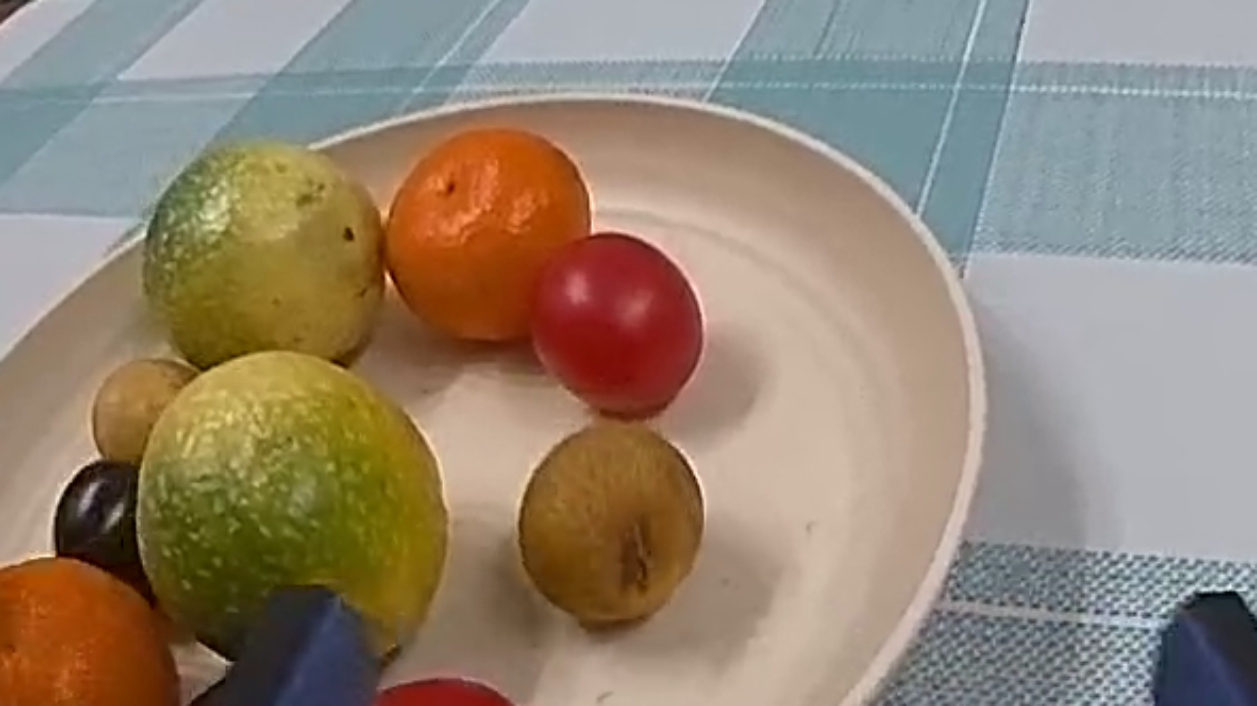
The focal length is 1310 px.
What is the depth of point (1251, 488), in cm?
19.8
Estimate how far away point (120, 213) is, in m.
0.333
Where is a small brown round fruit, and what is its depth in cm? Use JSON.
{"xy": [613, 500], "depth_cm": 18.4}
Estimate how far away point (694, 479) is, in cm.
19.8
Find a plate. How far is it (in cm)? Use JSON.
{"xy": [826, 424], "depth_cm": 21.9}
